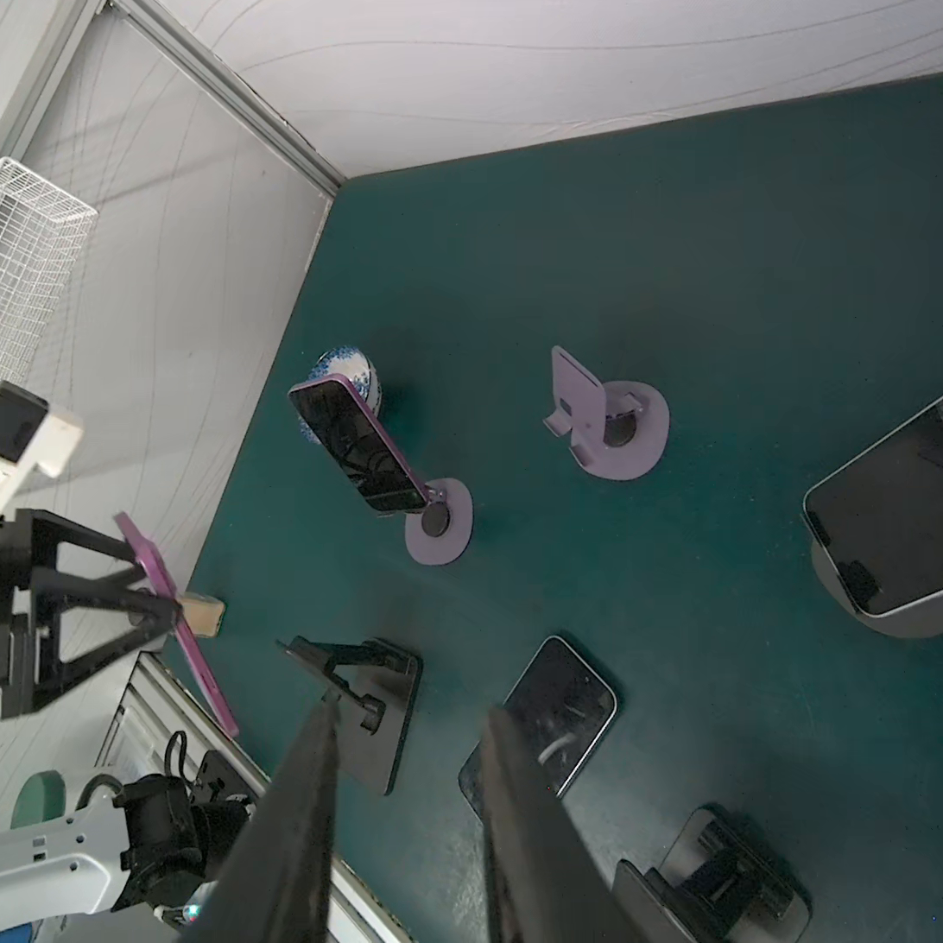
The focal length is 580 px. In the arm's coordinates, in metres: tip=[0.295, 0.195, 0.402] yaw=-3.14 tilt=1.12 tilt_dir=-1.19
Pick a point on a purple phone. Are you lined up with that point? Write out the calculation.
Purple phone: pixel (363, 449)
Where the gripper would land, going straight down: (780, 769)
Offset right in the picture: about -0.235 m
Offset up in the picture: about 0.222 m
Picture right, in the arm's axes = (cos(yaw), sin(yaw)) = (cos(-3.14), sin(-3.14)) = (-1.000, -0.002)
Picture up, in the arm's axes = (-sin(yaw), cos(yaw)) = (0.002, -1.000)
Move = offset right * picture right + offset up * picture up = -0.235 * (-1.000, -0.002) + 0.222 * (0.002, -1.000) = (0.235, -0.222) m
New position = tip + move = (0.295, 0.195) + (0.235, -0.222) = (0.530, -0.027) m
Length of the move = sqrt(0.235^2 + (-0.222)^2) = 0.323 m
Lined up (within 0.02 m)? 0.323 >= 0.02, so no
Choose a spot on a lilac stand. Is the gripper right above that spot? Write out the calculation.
Lilac stand: pixel (587, 401)
Where the gripper would land, going straight down: (780, 769)
Offset right in the picture: about -0.054 m
Offset up in the picture: about 0.227 m
Picture right, in the arm's axes = (cos(yaw), sin(yaw)) = (cos(-3.14), sin(-3.14)) = (-1.000, -0.002)
Picture up, in the arm's axes = (-sin(yaw), cos(yaw)) = (0.002, -1.000)
Move = offset right * picture right + offset up * picture up = -0.054 * (-1.000, -0.002) + 0.227 * (0.002, -1.000) = (0.054, -0.227) m
New position = tip + move = (0.295, 0.195) + (0.054, -0.227) = (0.349, -0.032) m
Length of the move = sqrt(0.054^2 + (-0.227)^2) = 0.233 m
Lined up (within 0.02 m)? 0.233 >= 0.02, so no
